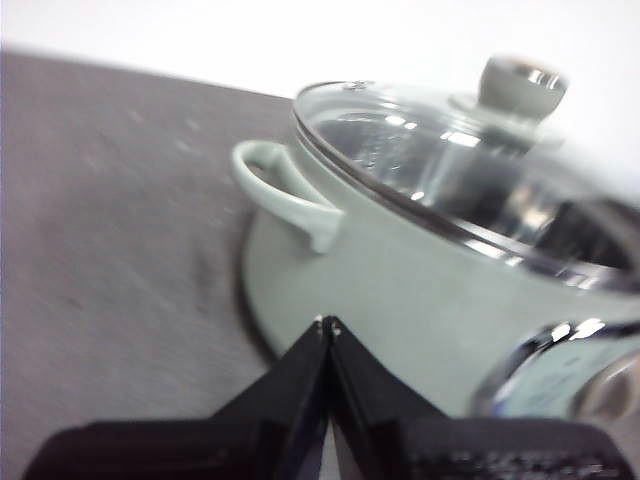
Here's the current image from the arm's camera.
1. How much more must the gripper move forward for its fingers to be level with the pot at [400, 290]? Report lengths in cm. Leave out the unit.
6.3
2. Relative to where the hand is now, is the pot at [400, 290] left or right?
right
